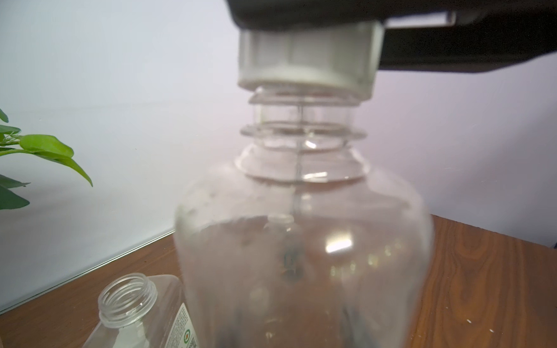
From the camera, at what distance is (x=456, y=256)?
396 millimetres

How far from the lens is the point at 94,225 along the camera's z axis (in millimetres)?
462

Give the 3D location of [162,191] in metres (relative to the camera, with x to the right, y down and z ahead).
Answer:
(-0.289, 0.044, 0.540)

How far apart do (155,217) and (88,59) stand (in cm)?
32.8

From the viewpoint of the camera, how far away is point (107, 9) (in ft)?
1.347

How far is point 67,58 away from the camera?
392 millimetres

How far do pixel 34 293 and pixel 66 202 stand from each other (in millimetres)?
166

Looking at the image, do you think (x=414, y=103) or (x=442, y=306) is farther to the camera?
(x=414, y=103)

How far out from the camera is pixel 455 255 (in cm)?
39.9

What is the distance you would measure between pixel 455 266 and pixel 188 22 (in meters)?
0.714

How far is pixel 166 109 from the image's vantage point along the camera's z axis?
19.79 inches

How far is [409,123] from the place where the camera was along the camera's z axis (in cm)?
53.7

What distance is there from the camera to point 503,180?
444mm

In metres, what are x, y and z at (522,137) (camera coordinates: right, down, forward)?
(0.482, -0.067, 0.410)

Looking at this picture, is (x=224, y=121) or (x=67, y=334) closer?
(x=67, y=334)

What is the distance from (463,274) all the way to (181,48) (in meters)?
0.702

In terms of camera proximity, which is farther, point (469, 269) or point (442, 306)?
point (469, 269)

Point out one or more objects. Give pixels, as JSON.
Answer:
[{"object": "cap", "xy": [309, 60]}, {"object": "round bottle", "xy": [302, 261]}]
